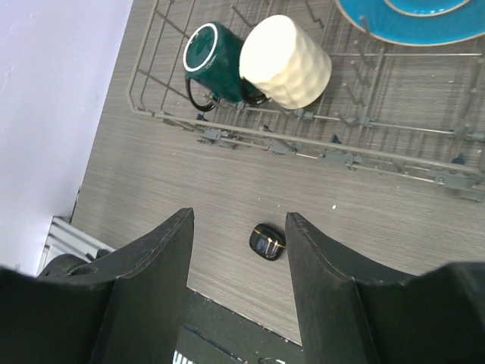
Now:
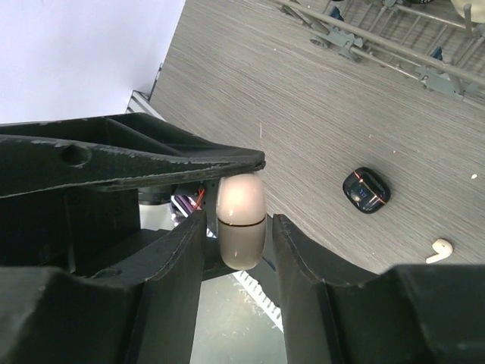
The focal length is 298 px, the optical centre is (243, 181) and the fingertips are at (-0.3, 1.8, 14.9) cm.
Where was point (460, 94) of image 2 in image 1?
[293, 151]
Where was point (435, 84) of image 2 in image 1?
[277, 148]
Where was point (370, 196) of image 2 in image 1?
[272, 245]
